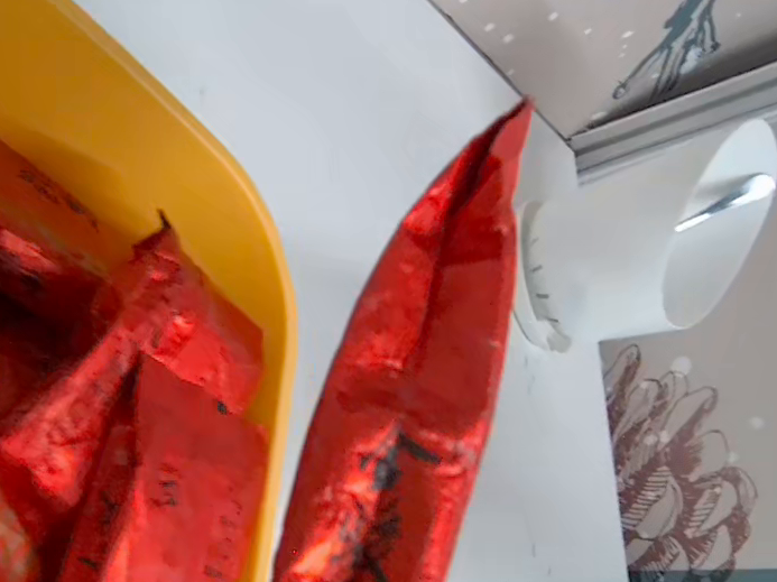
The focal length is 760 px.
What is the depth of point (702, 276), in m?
0.575
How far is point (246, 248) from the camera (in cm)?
25.2
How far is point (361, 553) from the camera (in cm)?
9.4
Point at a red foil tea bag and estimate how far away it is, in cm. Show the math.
Position in the image: (400, 425)
Edges: (309, 432), (473, 481)
Apparent size = √((473 - 309)² + (481 - 432)²) = 171 px
True size ≈ 2.2 cm
Distance from the camera = focal length · true size / apparent size = 760 · 2.2 / 171 = 9.8 cm
